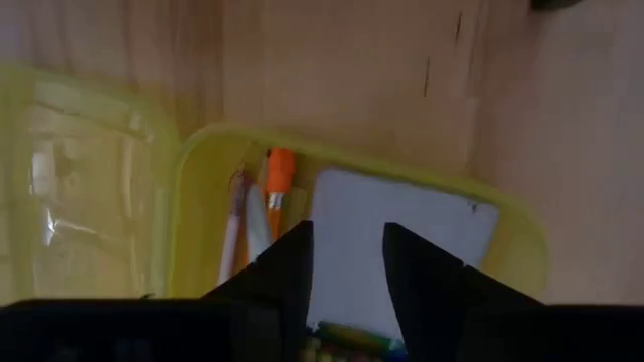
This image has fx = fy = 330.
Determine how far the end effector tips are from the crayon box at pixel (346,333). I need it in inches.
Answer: approximately 3.1 in
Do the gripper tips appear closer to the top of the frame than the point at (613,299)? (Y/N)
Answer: Y
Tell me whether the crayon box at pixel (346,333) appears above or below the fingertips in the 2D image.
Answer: below
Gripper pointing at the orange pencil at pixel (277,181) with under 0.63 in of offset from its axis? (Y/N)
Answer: N
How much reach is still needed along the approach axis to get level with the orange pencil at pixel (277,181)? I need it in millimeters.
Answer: approximately 46 mm
